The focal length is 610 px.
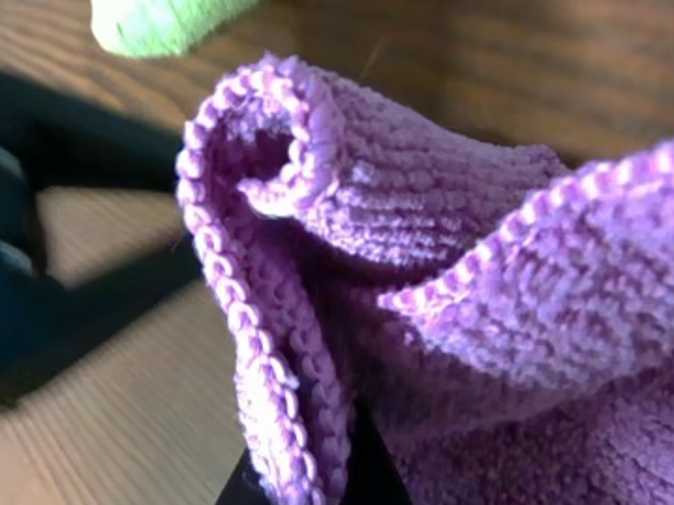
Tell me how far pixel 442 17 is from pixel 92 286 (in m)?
0.13

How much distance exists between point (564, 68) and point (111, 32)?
194 mm

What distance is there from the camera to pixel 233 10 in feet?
0.79

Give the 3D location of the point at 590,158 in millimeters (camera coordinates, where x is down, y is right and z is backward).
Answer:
(-24, 64, -156)

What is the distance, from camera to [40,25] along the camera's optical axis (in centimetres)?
35.8

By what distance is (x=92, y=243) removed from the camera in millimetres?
290

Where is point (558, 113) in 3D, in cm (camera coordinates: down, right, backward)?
(-3.7, 5.9, -16.2)

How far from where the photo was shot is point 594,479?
0.379 feet

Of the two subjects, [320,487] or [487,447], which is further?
[487,447]

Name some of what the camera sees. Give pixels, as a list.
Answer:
- stitched hem (280, 355)

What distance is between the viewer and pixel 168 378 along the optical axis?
0.801 ft

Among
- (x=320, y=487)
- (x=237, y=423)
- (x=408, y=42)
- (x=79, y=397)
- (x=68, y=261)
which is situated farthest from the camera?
(x=68, y=261)

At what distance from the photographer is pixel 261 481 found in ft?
0.22

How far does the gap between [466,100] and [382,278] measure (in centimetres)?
10.5

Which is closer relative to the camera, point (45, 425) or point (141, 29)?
point (141, 29)

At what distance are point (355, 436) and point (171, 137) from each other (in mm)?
88

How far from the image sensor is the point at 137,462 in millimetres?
249

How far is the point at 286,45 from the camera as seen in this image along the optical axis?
227mm
